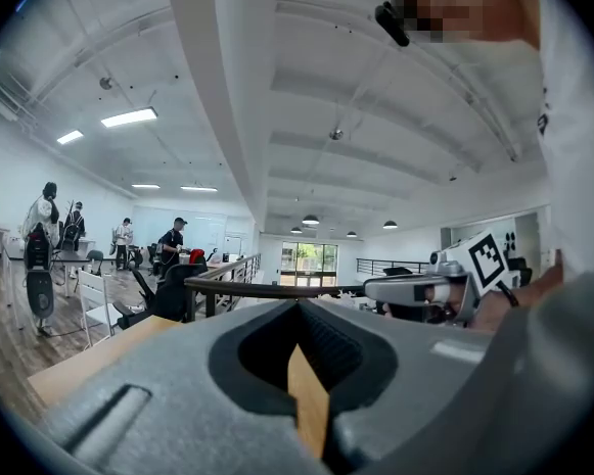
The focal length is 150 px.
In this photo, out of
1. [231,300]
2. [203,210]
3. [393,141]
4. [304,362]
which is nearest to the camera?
[304,362]

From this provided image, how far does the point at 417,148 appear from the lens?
2910 millimetres

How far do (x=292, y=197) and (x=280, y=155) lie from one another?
225.5cm

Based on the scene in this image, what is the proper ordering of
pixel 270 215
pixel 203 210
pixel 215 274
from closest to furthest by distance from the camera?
pixel 215 274, pixel 203 210, pixel 270 215

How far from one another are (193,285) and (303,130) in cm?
340.6

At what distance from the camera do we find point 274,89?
172.6cm

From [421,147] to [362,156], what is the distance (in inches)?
61.63

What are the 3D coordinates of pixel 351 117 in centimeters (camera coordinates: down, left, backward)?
(-230.6, -105.7, -239.7)

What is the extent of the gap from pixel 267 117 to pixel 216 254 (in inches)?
180.36

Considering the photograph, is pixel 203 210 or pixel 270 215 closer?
pixel 203 210

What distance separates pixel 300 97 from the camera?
2.030 meters

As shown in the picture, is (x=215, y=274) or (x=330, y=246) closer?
(x=215, y=274)

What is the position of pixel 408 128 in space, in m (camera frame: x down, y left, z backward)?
(-2.095, -2.181, -2.178)

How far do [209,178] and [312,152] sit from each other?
3.868m

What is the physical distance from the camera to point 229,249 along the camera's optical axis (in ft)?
18.150

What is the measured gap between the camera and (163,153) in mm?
3249

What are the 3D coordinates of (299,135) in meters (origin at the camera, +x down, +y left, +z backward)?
(-2.299, -0.045, -3.043)

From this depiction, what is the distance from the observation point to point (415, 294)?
146 mm

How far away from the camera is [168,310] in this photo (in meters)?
0.876

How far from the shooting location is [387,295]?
6.38 inches

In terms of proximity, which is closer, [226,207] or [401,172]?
[401,172]

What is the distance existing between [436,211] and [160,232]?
1044.2 cm

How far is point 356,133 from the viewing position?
2827 millimetres
